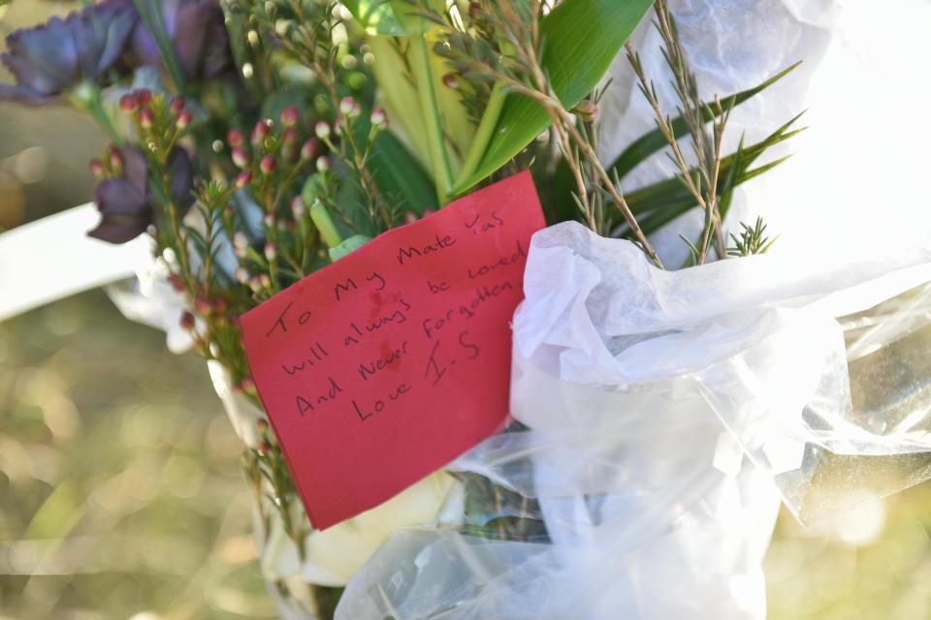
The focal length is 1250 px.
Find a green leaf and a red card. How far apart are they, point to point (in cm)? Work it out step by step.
Green leaf: at (682, 200), depth ≈ 39.4 cm
Red card: at (397, 350), depth ≈ 38.8 cm
Difference in the image plane ≈ 10.1 cm
Depth difference = 39.4 − 38.8 = 0.6 cm
Straight-line distance = √(difference in the image plane² + depth difference²) = √(10.1² + 0.6²) = 10.1 cm
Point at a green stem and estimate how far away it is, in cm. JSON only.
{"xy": [432, 117], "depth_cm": 38.7}
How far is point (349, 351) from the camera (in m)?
0.38
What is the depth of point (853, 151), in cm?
39.0
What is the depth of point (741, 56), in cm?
37.9
